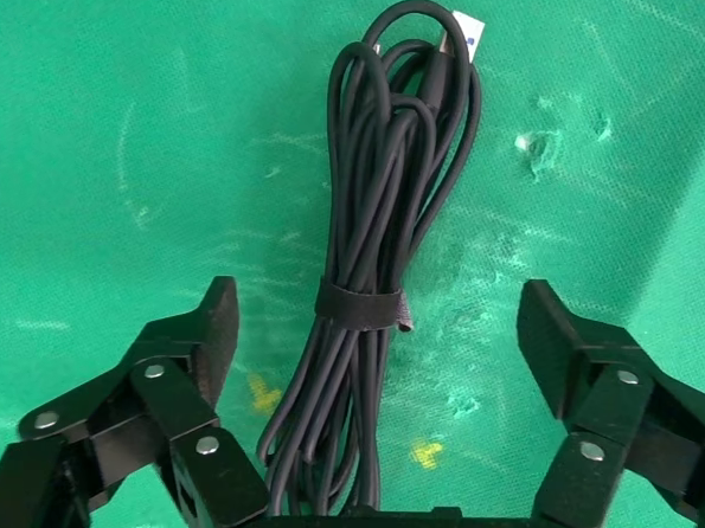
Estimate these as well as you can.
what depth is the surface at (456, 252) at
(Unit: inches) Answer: 7.4
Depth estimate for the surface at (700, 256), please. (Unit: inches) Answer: 7.4
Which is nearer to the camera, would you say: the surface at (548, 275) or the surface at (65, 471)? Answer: surface at (65, 471)
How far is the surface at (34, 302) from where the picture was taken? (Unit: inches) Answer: 7.5
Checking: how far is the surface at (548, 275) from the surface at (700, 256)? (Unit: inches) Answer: 2.2
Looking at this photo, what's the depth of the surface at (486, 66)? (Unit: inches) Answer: 6.9
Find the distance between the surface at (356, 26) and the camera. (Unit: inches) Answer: 6.8
